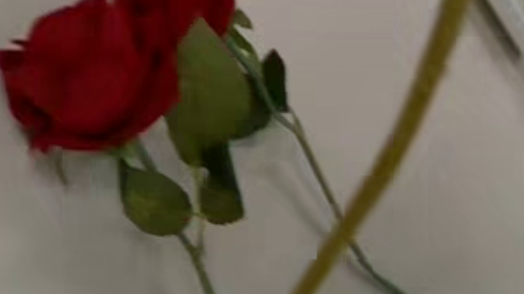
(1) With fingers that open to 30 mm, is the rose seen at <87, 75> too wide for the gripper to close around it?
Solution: yes
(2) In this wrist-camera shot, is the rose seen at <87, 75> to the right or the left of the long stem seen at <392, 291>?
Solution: left
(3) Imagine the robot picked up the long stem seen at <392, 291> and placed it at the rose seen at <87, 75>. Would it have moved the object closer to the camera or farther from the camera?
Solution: closer
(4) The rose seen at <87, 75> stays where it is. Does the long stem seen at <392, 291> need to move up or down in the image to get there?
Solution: up
